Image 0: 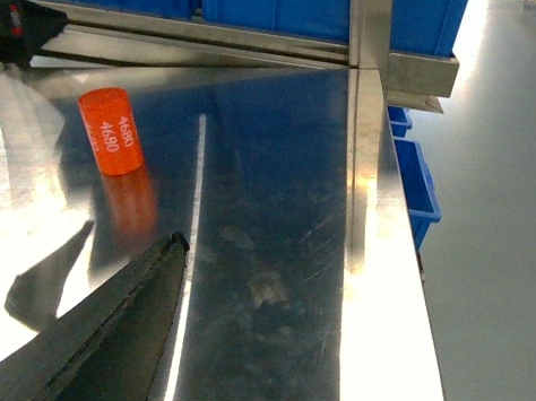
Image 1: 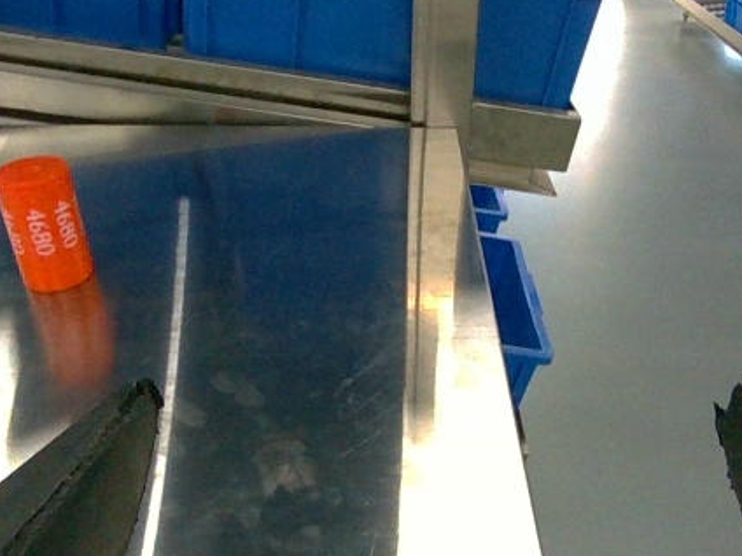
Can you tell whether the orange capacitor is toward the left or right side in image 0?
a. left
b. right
a
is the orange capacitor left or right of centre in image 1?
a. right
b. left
b
